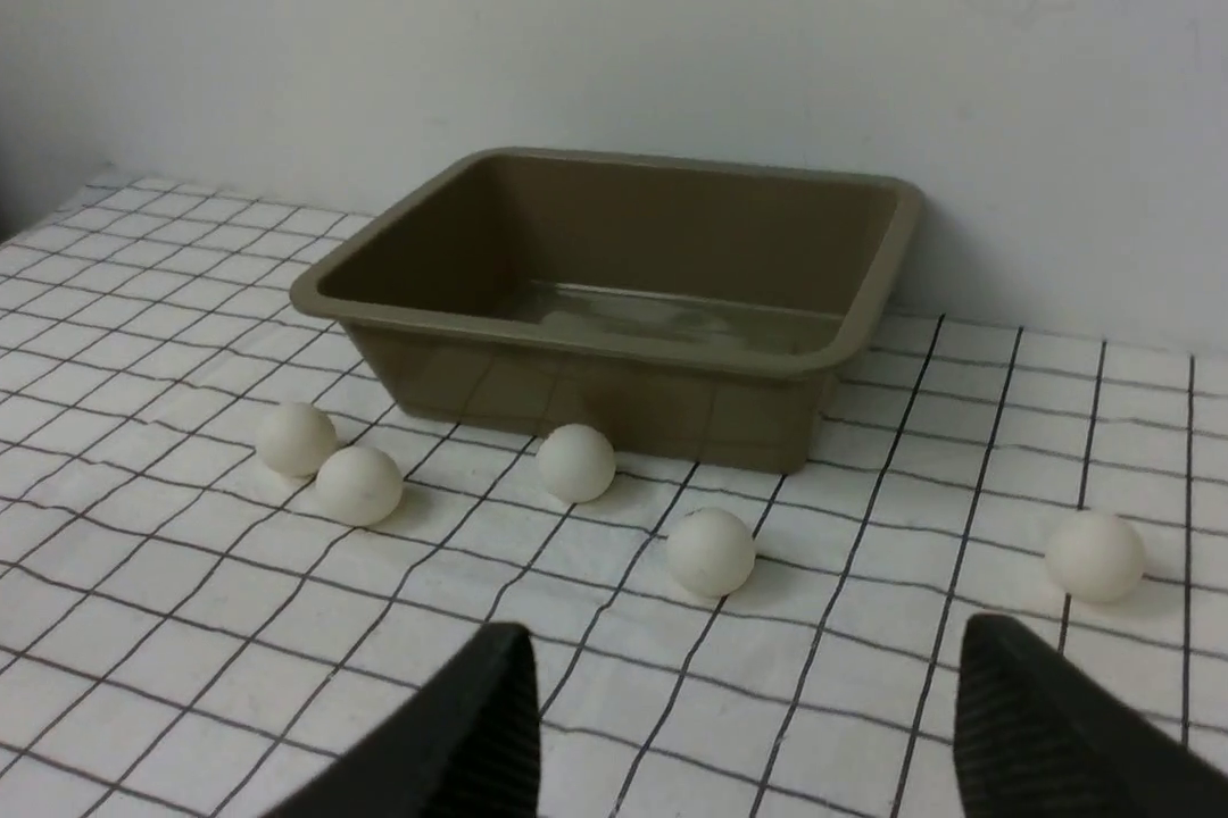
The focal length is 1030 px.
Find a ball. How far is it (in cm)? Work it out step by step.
Pixel: (1095, 547)
Edges: (1087, 601), (1104, 513)
Span in pixels = sqrt((1104 - 1087)^2 + (601 - 513)^2) = 90 px
Actual span ≈ 3.8 cm
Distance from the camera = focal length * actual span / span in pixels = 1030 * 3.8 / 90 = 43.5 cm
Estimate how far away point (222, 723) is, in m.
0.427
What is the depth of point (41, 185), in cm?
103.0
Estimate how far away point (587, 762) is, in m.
0.399
